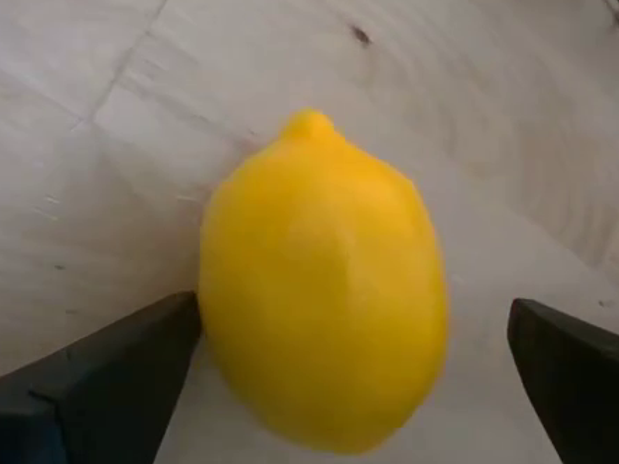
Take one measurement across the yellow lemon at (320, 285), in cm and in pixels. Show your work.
Real span ≈ 6.2 cm
Edges: (221, 186), (428, 393)
Span in pixels = sqrt((428 - 221)^2 + (393 - 186)^2) = 293 px
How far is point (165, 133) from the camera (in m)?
0.114
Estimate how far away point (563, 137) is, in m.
0.169
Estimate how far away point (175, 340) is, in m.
0.093
